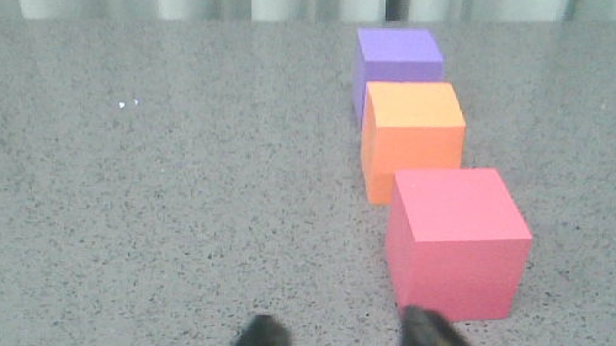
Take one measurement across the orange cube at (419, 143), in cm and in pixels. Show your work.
True span ~ 6.9 cm
Edge pixels: (362, 142), (462, 144)
Apparent span = sqrt((462 - 362)**2 + (144 - 142)**2) = 100 px
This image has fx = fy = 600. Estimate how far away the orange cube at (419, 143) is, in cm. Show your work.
Depth = focal length * true span / apparent span = 600 * 6.9 / 100 = 41.4 cm
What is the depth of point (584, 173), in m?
0.46
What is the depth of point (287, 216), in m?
0.40
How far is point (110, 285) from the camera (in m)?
0.34
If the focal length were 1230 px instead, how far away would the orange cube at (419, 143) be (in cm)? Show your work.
Depth = focal length * true span / apparent span = 1230 * 6.9 / 100 = 84.9 cm
